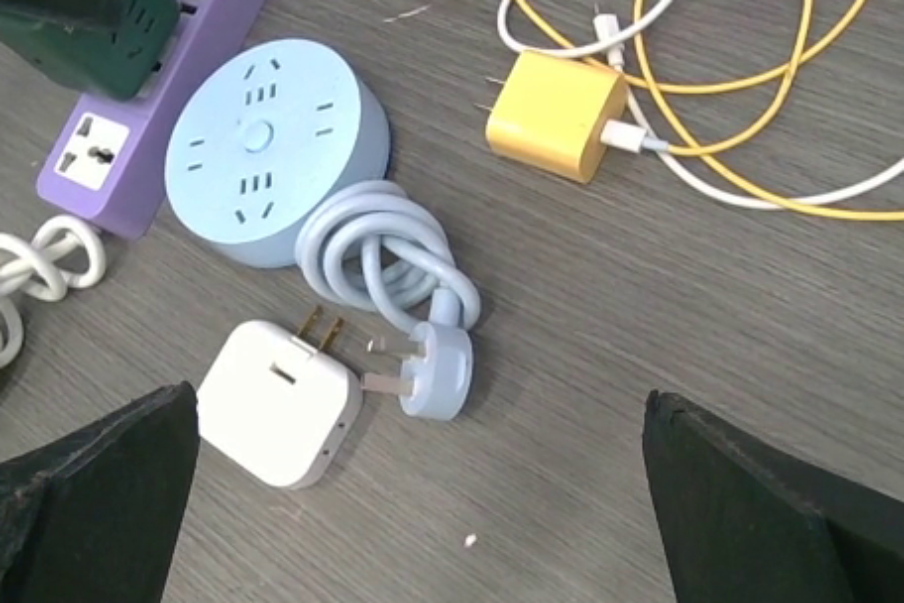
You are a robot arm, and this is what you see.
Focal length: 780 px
Q: To push the yellow plug closer to the dark green adapter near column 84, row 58, which way in the camera image should the gripper shove it, left or right?
A: Left.
Q: If I crop a thin strip at a time from the left side, which of the yellow plug or the dark green adapter stays in the picture longer?
A: The yellow plug.
Q: Sharing only one half of the picture, right or left, which half would mostly leave out the purple power strip?
A: Right.
Q: Which way should the camera pan to bring the purple power strip to the centre of the view, left or right?
A: Left.
